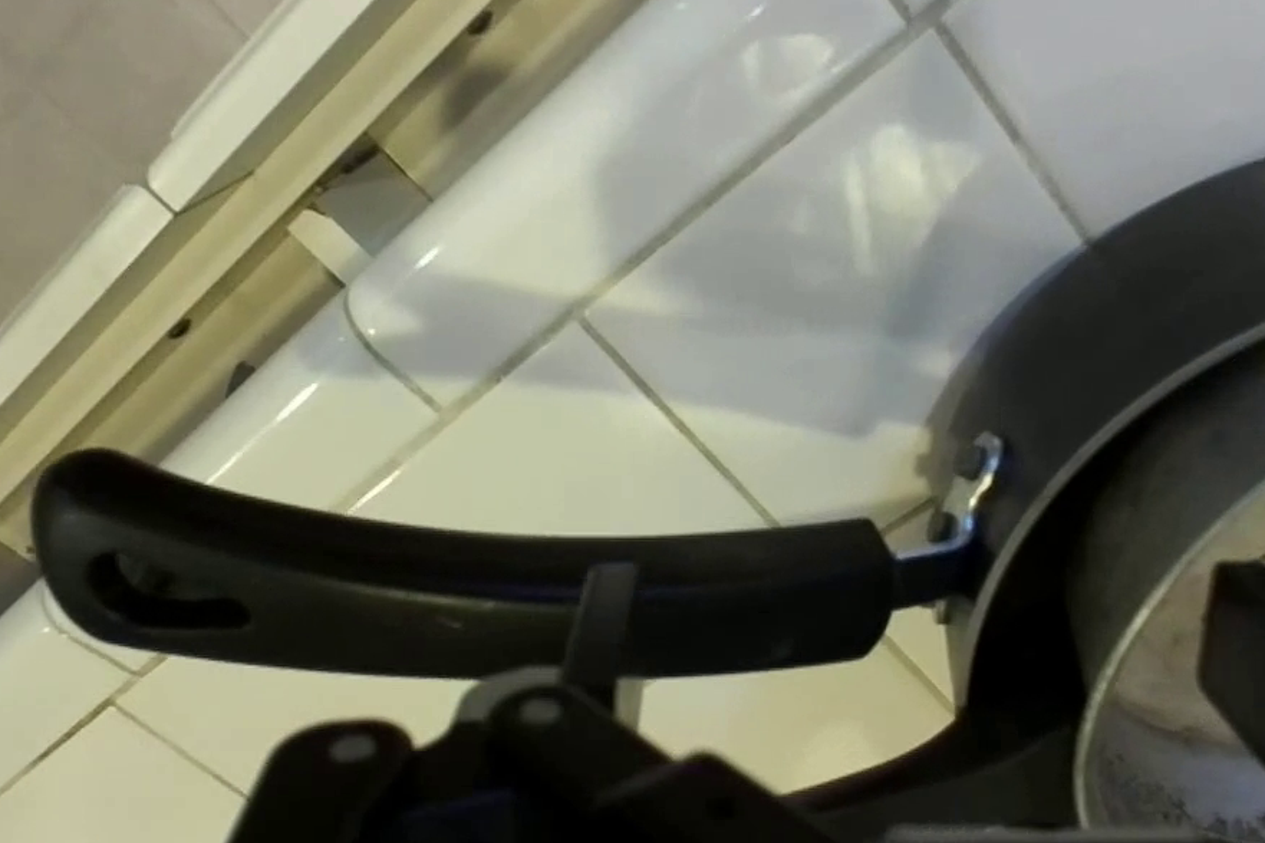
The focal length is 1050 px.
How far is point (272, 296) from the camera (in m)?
0.437
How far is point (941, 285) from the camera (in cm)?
26.7
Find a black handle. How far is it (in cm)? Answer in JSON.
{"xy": [211, 573], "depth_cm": 18.1}
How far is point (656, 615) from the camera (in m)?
0.195
